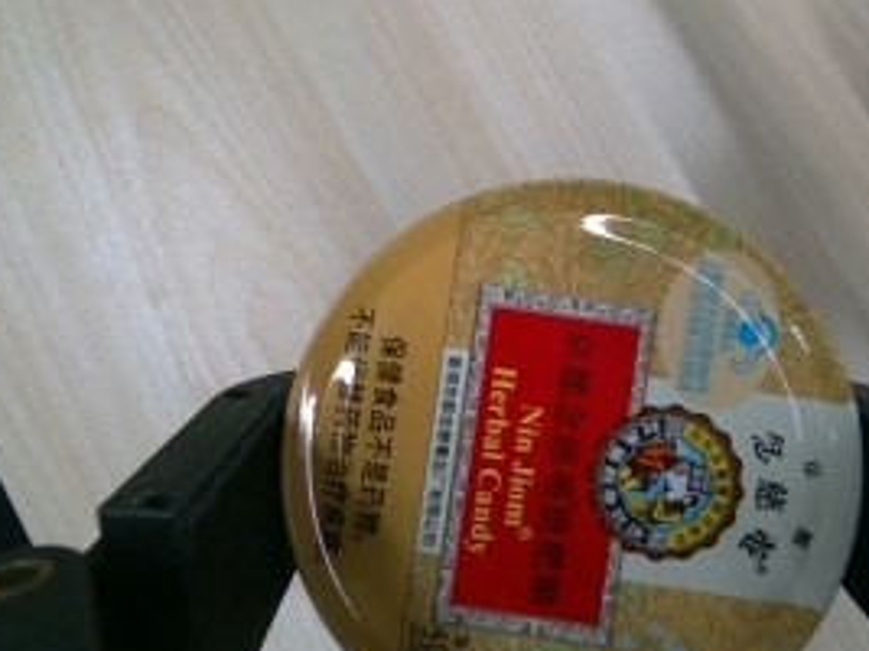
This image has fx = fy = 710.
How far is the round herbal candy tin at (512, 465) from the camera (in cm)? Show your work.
Physical size ~ 5.9 cm
Endpoints: (284, 465), (857, 465)
Size in the image = 857 - 284 = 573 px
Distance from the camera = focal length * physical size / size in the image = 710 * 5.9 / 573 = 7.3 cm
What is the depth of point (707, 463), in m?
0.072
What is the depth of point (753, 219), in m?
0.157
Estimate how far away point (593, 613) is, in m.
0.072
